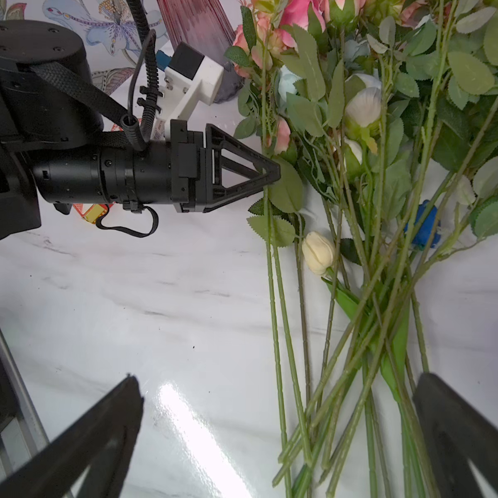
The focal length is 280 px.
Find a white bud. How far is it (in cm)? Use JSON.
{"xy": [317, 247], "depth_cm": 28.6}
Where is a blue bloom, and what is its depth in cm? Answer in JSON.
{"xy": [425, 230], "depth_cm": 27.1}
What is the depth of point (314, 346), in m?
0.280
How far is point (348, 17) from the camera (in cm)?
32.8
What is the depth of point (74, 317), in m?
0.362
